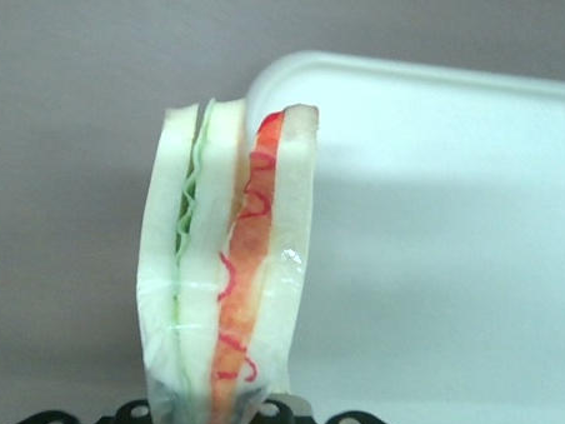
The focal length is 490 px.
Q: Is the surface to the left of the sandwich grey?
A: Yes, it's grey.
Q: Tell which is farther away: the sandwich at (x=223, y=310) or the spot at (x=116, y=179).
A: The spot at (x=116, y=179)
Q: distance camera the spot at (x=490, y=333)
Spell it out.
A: Two hundred eighty-one millimetres
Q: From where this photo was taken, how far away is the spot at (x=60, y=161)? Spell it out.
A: Two hundred forty-nine millimetres
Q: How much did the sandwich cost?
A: I can't tell the sandwich's price from this photo.
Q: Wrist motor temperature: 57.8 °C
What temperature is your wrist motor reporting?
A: My wrist motor is reporting 57.8 °C.
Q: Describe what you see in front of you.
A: A wrapped sandwich with white bread, a wavy green layer and an orange-red filling stands upright near the bottom of my view. Behind it on the right is a large pale tray with a rounded corner, resting on a plain grey surface. Parts of a black gripper show along the bottom edge.
